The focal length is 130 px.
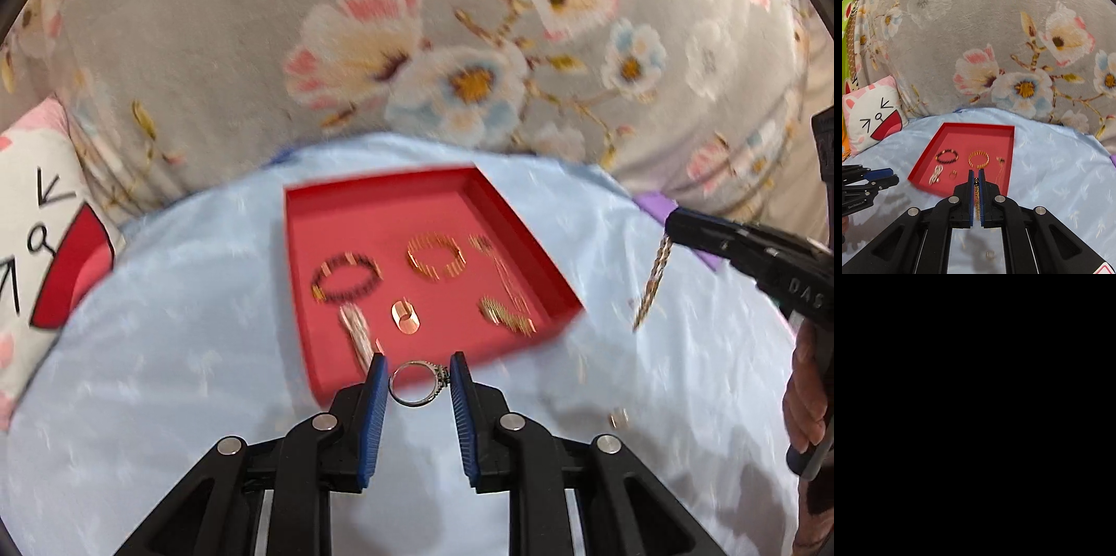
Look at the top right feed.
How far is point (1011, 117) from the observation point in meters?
0.455

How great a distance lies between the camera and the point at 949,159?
14.86 inches

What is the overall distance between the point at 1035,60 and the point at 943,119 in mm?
427

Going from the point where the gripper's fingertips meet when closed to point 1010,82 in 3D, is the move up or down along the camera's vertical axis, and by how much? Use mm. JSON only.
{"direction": "up", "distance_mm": 218}

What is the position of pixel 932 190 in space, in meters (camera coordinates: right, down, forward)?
(-0.103, 0.118, 0.262)

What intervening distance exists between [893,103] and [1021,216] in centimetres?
69.5

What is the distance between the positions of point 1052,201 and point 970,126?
0.329 meters

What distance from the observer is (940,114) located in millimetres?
597

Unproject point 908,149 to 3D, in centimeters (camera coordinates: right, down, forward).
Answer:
(-27.6, 4.5, 45.3)

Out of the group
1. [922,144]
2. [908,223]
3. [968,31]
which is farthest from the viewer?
[922,144]

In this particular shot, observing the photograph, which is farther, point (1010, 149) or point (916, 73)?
point (916, 73)

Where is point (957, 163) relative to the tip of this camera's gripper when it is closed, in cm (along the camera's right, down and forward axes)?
(-5.9, 3.4, 23.6)

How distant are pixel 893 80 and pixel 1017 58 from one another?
64.8 cm

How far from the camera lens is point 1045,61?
0.954ft

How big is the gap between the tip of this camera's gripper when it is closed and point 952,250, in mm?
191

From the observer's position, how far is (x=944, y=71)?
1.415 ft

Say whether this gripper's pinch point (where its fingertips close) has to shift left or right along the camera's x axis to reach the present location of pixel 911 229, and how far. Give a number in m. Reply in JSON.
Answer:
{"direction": "left", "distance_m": 0.034}

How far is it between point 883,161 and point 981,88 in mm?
465

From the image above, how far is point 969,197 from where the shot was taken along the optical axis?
8.2 cm

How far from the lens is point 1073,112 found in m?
0.363

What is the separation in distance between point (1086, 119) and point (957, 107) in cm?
52.4

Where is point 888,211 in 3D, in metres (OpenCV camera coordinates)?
(-0.238, 0.192, 0.238)

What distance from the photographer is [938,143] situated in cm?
41.8

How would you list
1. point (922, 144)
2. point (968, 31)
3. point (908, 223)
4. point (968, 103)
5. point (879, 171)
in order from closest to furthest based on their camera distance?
1. point (908, 223)
2. point (879, 171)
3. point (968, 31)
4. point (922, 144)
5. point (968, 103)

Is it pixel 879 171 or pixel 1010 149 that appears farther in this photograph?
pixel 1010 149

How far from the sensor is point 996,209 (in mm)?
72

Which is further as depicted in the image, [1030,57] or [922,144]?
[922,144]
